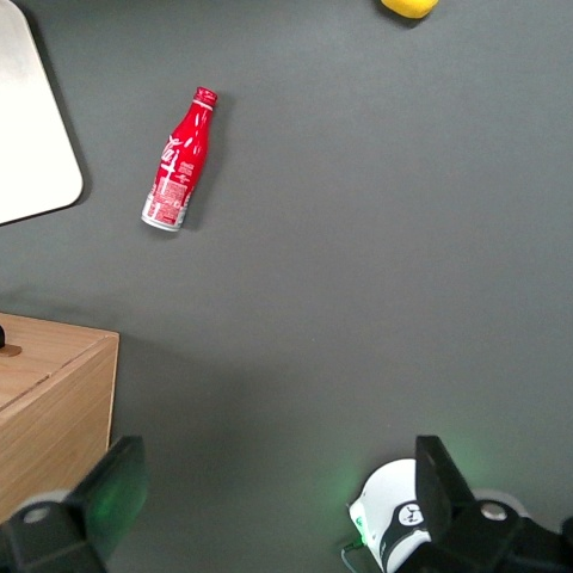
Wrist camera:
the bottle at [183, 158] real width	0.052 metres
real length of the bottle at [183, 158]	0.187 metres
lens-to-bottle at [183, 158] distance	0.583 metres
